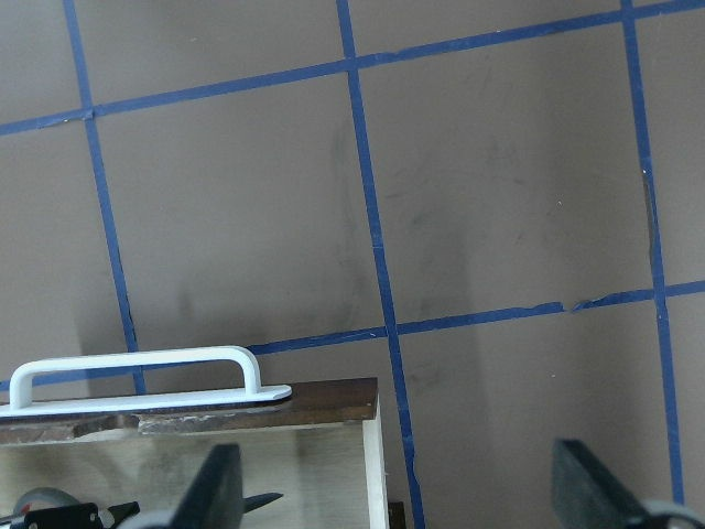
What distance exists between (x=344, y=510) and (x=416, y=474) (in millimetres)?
149

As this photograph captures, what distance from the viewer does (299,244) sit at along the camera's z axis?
467 mm

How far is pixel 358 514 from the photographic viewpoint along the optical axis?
35.0cm

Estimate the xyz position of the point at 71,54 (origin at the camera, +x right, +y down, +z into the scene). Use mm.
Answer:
(-263, -189, 463)

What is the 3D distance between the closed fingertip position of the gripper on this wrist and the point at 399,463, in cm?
34.8

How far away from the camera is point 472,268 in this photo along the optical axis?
1.510 feet

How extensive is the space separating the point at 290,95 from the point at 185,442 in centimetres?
29.9

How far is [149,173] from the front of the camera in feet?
1.539

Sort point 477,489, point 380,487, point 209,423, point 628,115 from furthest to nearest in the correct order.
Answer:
1. point 477,489
2. point 628,115
3. point 380,487
4. point 209,423

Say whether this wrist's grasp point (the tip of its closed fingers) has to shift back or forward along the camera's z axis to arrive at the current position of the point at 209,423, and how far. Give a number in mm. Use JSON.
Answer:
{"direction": "forward", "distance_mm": 135}

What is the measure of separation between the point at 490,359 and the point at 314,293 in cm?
17.3

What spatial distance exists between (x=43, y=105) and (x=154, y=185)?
12.8 cm

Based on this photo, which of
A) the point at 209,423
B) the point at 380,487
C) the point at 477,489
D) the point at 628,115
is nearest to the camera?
the point at 209,423

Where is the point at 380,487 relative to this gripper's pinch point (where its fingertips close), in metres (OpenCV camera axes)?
(0.003, 0.081, 0.157)

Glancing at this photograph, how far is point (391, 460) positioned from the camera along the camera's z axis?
48.1 centimetres

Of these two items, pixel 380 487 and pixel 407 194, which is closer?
pixel 380 487

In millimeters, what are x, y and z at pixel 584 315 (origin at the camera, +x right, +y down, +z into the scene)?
(203, 49, 458)

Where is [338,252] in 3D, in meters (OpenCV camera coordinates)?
(-0.018, -0.008, 0.466)

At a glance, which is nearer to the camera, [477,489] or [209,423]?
[209,423]

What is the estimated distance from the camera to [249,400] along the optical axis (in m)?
0.315

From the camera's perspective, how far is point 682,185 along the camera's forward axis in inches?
17.44

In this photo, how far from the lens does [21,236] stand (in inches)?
18.97

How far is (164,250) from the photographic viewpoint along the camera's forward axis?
0.475 metres

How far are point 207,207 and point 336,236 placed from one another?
122 millimetres

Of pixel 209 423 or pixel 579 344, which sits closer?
pixel 209 423

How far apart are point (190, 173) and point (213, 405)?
0.773 feet

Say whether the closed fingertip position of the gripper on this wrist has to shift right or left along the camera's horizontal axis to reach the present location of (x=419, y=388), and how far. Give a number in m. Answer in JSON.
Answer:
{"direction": "right", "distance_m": 0.045}
